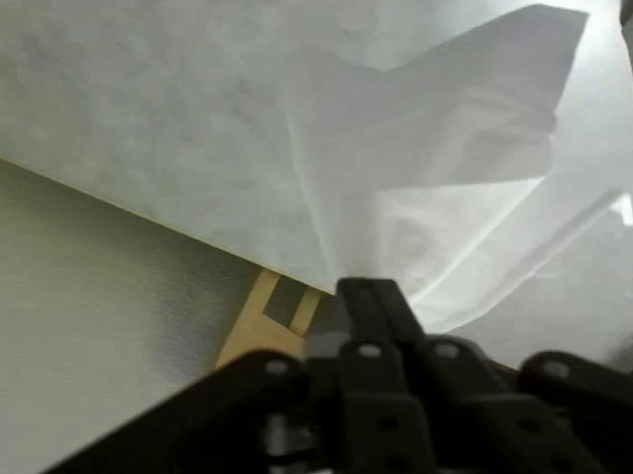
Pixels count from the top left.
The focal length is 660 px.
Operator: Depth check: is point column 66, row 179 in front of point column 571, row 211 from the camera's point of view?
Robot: No.
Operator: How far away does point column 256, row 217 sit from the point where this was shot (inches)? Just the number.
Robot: 31.2
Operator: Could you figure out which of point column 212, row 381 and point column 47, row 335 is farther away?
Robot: point column 47, row 335
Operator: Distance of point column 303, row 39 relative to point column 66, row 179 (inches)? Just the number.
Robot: 15.0
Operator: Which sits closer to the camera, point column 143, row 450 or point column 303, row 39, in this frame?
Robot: point column 143, row 450
